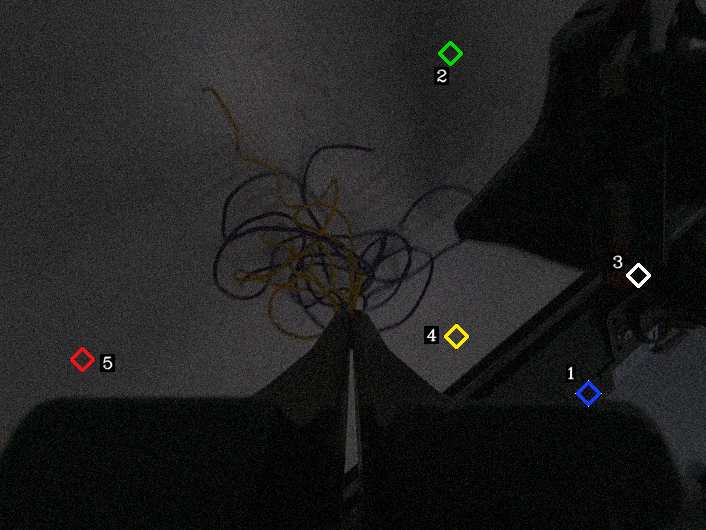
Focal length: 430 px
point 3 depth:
0.164 m.
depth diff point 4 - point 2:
0.084 m.
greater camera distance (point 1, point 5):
Point 1.
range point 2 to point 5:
0.250 m.
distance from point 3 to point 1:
0.308 m.
